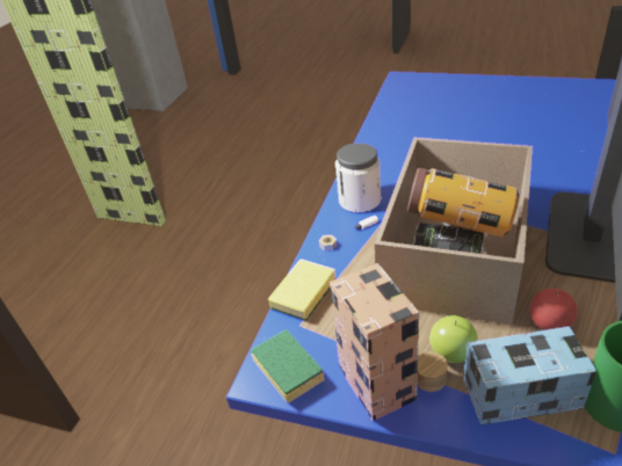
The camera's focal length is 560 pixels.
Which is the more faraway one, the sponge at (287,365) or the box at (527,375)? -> sponge
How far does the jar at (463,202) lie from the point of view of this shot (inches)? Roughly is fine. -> 31
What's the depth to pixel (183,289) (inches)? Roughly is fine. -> 88
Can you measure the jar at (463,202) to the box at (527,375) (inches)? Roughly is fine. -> 10
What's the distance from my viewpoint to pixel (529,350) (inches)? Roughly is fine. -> 26
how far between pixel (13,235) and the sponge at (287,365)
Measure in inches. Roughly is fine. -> 92
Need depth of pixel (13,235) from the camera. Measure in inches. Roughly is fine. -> 105
